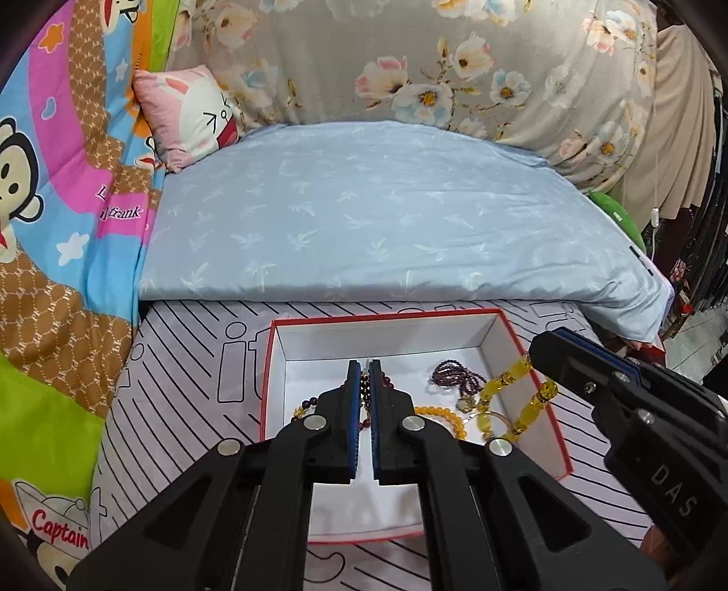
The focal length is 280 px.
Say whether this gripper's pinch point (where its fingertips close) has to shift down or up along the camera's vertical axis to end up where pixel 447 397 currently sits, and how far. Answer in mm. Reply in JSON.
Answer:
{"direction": "down", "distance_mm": 67}

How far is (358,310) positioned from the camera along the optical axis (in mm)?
333

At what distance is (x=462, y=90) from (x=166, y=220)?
0.989 m

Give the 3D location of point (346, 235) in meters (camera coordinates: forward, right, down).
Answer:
(0.391, -0.025, -0.085)

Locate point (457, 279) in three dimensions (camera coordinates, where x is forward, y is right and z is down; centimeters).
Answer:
(33.9, 11.7, -2.0)

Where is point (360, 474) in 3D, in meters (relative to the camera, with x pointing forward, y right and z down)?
(0.202, -0.004, 0.151)

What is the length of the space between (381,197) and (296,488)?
1.612 ft

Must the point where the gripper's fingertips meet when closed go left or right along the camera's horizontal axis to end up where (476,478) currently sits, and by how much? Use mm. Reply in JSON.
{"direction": "right", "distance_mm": 30}

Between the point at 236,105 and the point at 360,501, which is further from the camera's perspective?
the point at 236,105

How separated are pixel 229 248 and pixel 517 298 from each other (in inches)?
16.07

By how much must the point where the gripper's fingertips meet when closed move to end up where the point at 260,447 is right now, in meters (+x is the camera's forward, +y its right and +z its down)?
(-0.059, -0.031, 0.011)

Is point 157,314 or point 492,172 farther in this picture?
point 492,172

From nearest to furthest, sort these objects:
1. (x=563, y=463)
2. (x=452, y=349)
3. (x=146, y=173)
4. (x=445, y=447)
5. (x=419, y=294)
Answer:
(x=445, y=447)
(x=563, y=463)
(x=452, y=349)
(x=419, y=294)
(x=146, y=173)

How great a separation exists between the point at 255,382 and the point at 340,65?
949mm

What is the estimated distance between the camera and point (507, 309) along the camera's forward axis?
352 millimetres

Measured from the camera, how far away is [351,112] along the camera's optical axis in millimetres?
848

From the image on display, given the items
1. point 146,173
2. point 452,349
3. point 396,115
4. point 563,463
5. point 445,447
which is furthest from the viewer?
point 396,115

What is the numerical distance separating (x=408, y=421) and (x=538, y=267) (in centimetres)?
41.2

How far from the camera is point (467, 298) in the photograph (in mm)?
344

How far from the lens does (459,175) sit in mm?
641

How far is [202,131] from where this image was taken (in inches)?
23.59

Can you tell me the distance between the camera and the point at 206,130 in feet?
2.002

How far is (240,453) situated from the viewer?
2.44 inches

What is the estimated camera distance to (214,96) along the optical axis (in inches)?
24.11

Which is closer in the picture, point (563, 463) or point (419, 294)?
point (563, 463)

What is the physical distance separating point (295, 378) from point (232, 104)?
0.966m

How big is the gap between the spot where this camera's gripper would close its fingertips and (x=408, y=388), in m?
0.153
